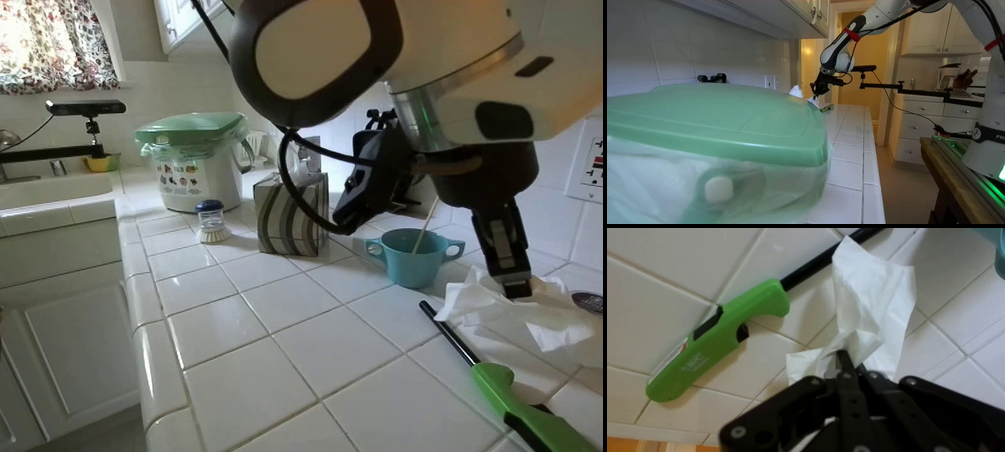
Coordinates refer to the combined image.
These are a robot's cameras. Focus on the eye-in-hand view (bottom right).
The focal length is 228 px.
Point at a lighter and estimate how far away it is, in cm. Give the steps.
Pixel: (759, 297)
Opposite edges: (702, 323), (726, 355)
Span in pixels = √((726 - 702)² + (355 - 323)²) = 40 px
True span ≈ 3.6 cm
Depth = focal length × true span / span in pixels = 228 × 3.6 / 40 = 20.5 cm
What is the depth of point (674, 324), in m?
0.206
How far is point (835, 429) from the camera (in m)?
0.089
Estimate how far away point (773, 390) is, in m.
0.305
